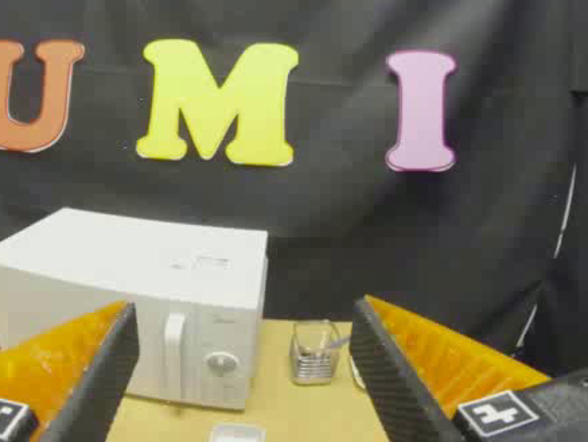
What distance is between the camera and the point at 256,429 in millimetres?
554

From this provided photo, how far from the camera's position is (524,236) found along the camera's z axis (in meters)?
1.044

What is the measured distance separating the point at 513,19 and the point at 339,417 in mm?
1068

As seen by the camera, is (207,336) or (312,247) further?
(312,247)

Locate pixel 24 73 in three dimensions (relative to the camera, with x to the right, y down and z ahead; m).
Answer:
(-0.641, -0.378, 0.824)

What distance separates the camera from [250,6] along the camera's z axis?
872 mm

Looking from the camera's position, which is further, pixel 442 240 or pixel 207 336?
pixel 442 240

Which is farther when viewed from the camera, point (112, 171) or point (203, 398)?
point (112, 171)

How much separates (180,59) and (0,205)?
0.623 m

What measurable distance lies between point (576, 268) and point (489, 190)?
1.241ft

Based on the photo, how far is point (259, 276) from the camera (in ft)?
2.012

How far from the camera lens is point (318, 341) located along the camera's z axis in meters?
0.733

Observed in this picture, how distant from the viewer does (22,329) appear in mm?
560

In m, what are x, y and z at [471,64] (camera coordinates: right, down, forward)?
(0.441, -0.398, 0.909)

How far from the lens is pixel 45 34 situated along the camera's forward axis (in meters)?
0.806

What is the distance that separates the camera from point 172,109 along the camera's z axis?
928mm

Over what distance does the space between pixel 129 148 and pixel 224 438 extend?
733 mm

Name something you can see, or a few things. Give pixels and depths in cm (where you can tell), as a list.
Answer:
- white microwave (136,291): 52.3 cm
- wire holder (315,352)
